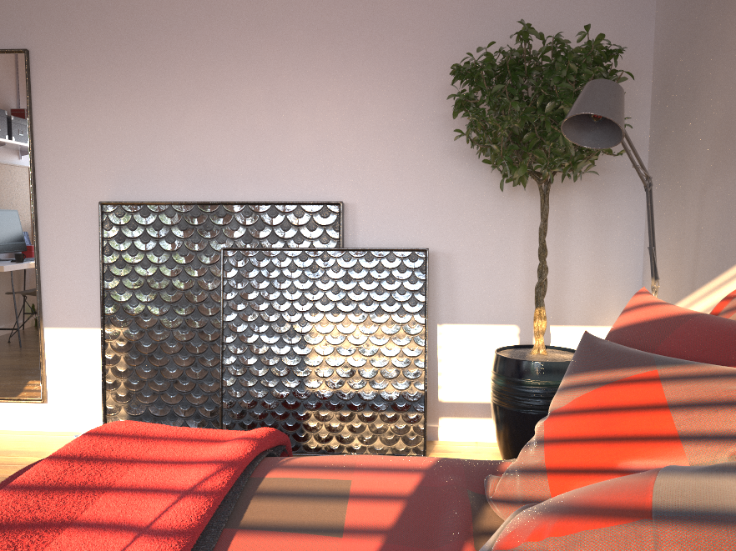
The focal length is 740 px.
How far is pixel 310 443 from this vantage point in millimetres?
3605

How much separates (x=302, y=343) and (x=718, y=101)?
2074mm

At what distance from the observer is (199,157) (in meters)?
3.79

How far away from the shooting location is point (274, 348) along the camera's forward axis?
3.63 metres

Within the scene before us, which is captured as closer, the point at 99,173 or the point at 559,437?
the point at 559,437

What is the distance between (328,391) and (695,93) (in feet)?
6.85

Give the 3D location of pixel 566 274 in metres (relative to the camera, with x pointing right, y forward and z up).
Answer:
(1.00, 3.75, 0.00)

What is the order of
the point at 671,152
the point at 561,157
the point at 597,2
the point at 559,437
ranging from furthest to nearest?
the point at 597,2 → the point at 671,152 → the point at 561,157 → the point at 559,437

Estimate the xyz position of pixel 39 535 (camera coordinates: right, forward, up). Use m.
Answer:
(-0.62, 1.37, -0.49)

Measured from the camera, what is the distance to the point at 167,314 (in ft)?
12.3

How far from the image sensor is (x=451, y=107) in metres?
3.71

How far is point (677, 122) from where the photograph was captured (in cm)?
331

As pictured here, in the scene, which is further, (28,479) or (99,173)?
(99,173)

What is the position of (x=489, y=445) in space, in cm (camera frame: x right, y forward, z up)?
(62, 378, -87)

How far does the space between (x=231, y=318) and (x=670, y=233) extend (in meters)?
2.09

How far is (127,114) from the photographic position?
378 cm

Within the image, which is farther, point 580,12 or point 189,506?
point 580,12

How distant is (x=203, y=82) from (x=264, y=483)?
8.41 feet

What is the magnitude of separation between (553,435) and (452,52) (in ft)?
8.21

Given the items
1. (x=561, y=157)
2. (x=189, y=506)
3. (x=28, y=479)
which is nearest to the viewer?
(x=189, y=506)

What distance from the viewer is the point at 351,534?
4.95 ft

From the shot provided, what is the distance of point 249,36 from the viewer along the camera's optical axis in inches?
146

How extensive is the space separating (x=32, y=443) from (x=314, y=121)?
2.20m
